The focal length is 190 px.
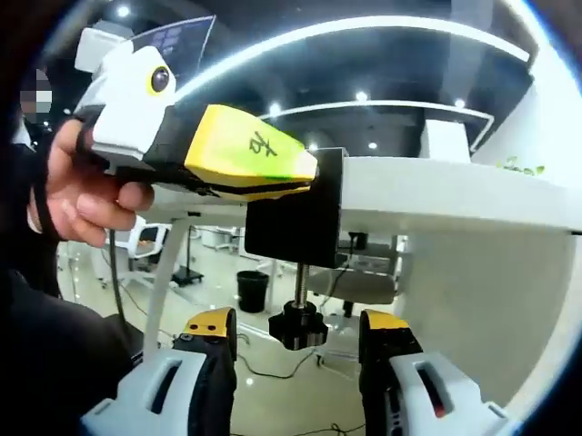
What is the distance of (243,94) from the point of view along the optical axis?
2859 mm

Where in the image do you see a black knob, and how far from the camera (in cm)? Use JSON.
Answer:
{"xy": [297, 325], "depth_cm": 10.0}

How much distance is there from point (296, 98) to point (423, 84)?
2.16 metres

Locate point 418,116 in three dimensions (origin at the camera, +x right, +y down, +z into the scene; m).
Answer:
(2.137, -1.832, 2.633)

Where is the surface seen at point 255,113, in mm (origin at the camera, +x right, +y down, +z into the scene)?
(-938, -2161, 3456)

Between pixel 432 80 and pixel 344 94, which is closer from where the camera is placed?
pixel 432 80

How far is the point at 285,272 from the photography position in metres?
2.68

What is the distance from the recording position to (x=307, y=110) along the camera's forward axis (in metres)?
3.08

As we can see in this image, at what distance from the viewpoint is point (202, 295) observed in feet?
4.82

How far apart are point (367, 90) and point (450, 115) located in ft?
5.21

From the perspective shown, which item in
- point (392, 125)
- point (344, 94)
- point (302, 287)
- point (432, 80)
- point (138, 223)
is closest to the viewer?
point (302, 287)

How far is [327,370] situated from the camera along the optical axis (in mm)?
725

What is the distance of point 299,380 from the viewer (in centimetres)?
65.1

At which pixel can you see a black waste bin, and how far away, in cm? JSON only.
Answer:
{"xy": [252, 291], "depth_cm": 131.9}

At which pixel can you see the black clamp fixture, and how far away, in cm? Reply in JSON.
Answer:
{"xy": [296, 218], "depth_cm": 8.7}

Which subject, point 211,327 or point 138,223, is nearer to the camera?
point 211,327

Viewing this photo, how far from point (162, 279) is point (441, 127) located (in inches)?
150.54

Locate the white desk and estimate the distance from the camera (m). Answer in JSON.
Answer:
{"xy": [436, 186], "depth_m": 0.067}

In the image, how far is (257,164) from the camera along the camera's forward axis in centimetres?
6.8

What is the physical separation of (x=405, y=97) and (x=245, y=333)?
142.06 inches

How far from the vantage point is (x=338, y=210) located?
0.263 ft
